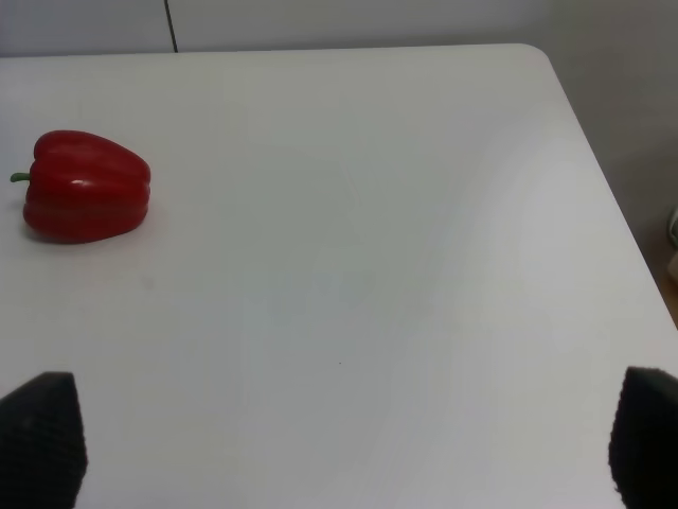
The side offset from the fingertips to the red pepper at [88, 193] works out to 178 mm to the left.
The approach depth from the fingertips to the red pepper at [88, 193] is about 338 mm.
